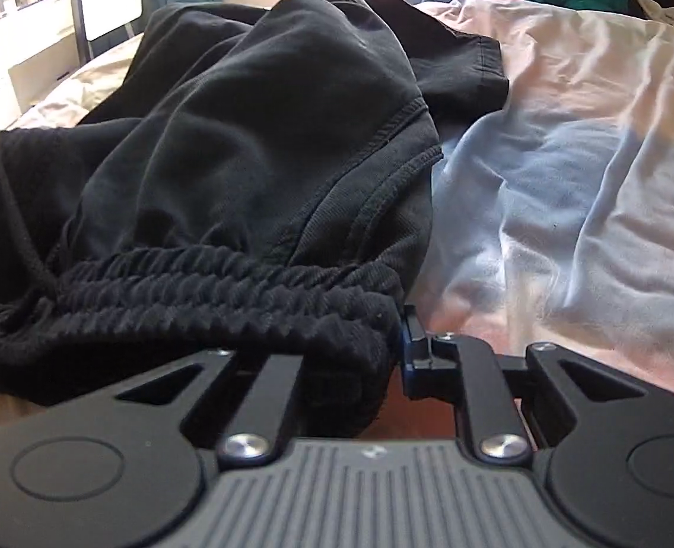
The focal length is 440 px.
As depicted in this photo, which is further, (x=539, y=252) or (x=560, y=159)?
(x=560, y=159)

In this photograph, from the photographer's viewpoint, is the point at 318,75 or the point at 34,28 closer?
the point at 318,75

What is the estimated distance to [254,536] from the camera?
45 millimetres

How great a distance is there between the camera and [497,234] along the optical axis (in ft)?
0.834

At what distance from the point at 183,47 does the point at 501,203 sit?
317 mm

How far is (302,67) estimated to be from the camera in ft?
0.683

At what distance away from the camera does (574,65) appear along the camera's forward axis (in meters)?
0.423

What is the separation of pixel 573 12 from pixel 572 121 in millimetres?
335

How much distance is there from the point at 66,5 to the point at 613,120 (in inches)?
63.23

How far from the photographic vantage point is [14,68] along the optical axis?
3.606 ft

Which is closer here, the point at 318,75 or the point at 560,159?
the point at 318,75

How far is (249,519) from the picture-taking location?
0.155 ft

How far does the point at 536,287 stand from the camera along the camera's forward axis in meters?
0.222

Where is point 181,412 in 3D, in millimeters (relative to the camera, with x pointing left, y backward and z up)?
(26, -69, -24)

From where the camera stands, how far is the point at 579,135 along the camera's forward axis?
0.320 m

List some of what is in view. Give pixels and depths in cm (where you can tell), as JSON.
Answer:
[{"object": "shorts", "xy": [263, 126], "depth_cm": 21.0}, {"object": "waistband", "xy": [191, 280]}]

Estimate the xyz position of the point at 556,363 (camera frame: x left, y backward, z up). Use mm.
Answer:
(-44, -81, -20)

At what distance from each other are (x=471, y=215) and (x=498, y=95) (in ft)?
0.510
